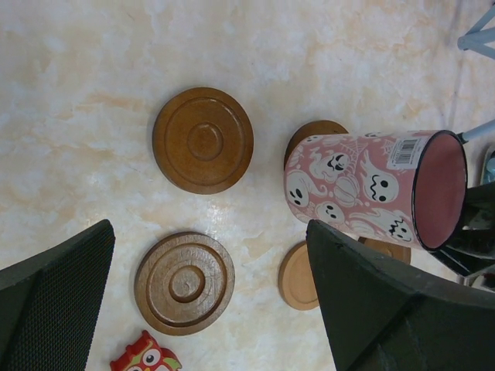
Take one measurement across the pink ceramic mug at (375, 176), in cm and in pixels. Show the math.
Physical size ≈ 7.9 cm
Edges: (375, 133), (375, 238)
Size in the image = 238 - 133 = 105 px
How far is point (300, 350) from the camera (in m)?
0.43
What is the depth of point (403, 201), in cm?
21.3
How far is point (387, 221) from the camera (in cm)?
22.7
